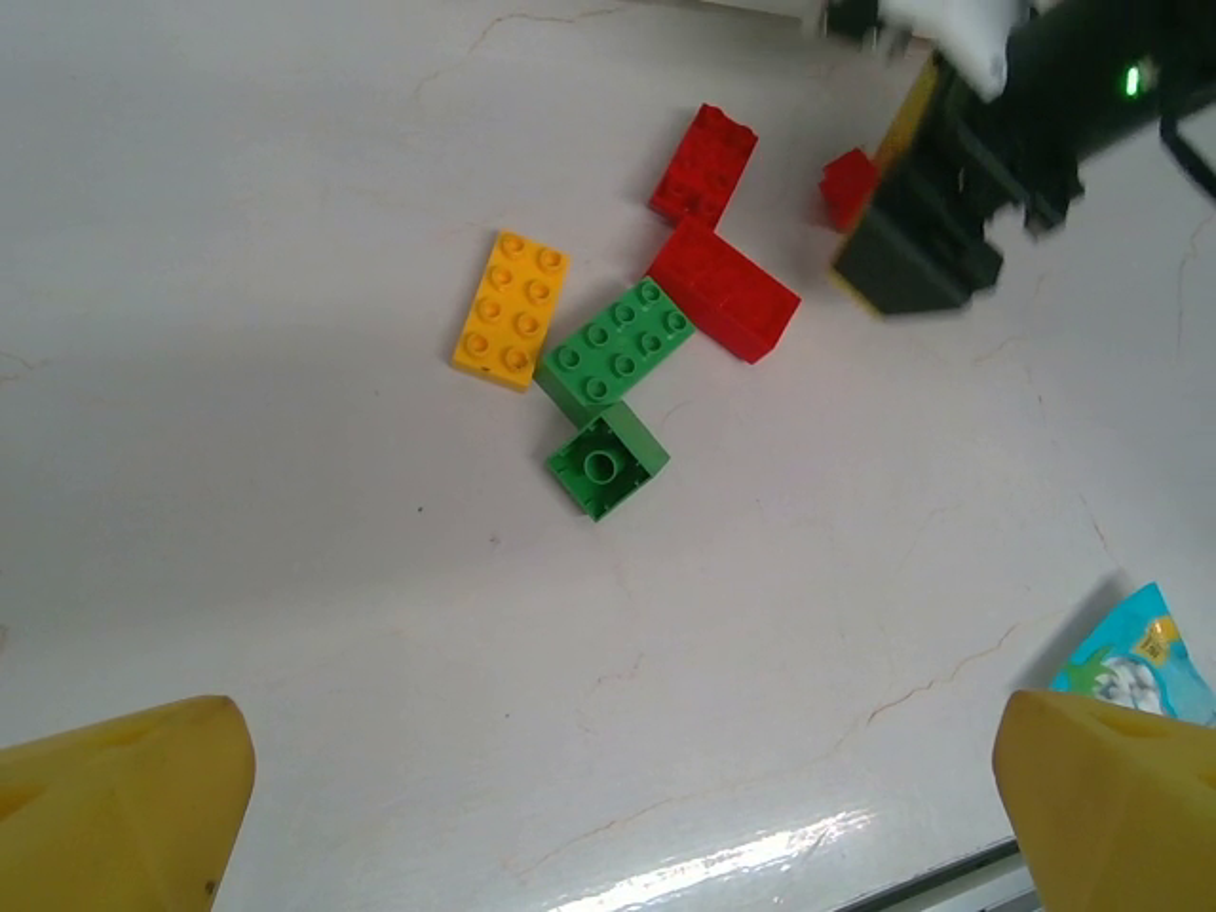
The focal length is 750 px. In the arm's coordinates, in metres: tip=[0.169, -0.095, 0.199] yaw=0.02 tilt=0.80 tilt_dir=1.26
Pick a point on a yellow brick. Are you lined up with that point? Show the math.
Yellow brick: at (504, 331)
Spot straight below the gripper: (451, 699)
Offset right in the image: about 0.012 m
Offset up in the image: about 0.140 m
Image right, in the arm's axes = (cos(yaw), sin(yaw)) = (cos(0.02), sin(0.02)) = (1.000, 0.020)
Image up, in the arm's axes = (-sin(yaw), cos(yaw)) = (-0.020, 1.000)
Move = offset right * image right + offset up * image up = 0.012 * (1.000, 0.020) + 0.140 * (-0.020, 1.000) = (0.009, 0.140) m
Target = tip + move = (0.169, -0.095) + (0.009, 0.140) = (0.178, 0.045) m
Distance to move = sqrt(0.009^2 + 0.140^2) = 0.140 m
Lined up (within 0.02 m)? 0.140 >= 0.02, so no
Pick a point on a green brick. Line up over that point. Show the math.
Green brick: at (622, 342)
Spot straight below the gripper: (451, 699)
Offset right in the image: about 0.058 m
Offset up in the image: about 0.137 m
Image right, in the arm's axes = (cos(yaw), sin(yaw)) = (cos(0.02), sin(0.02)) = (1.000, 0.020)
Image up, in the arm's axes = (-sin(yaw), cos(yaw)) = (-0.020, 1.000)
Move = offset right * image right + offset up * image up = 0.058 * (1.000, 0.020) + 0.137 * (-0.020, 1.000) = (0.055, 0.138) m
Target = tip + move = (0.169, -0.095) + (0.055, 0.138) = (0.224, 0.043) m
Distance to move = sqrt(0.055^2 + 0.138^2) = 0.149 m
Lined up to begin with (within 0.02 m)? 0.149 >= 0.02, so no
